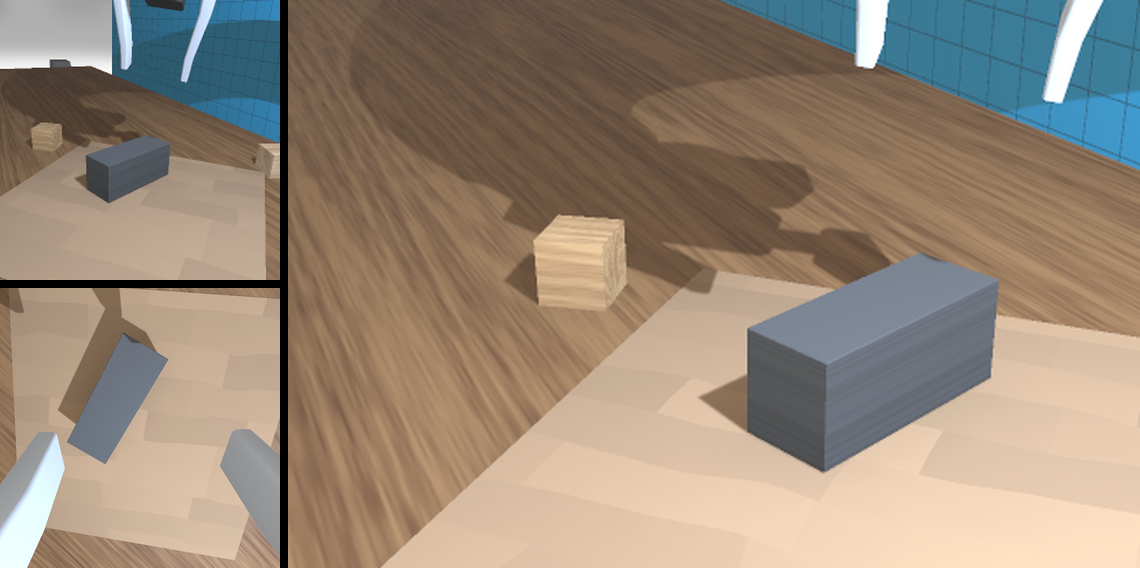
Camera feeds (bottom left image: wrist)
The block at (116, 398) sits 20.0 cm from the camera.
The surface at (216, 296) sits 22.7 cm from the camera.
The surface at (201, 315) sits 23.2 cm from the camera.
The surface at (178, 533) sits 30.8 cm from the camera.
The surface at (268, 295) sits 22.8 cm from the camera.
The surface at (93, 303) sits 23.0 cm from the camera.
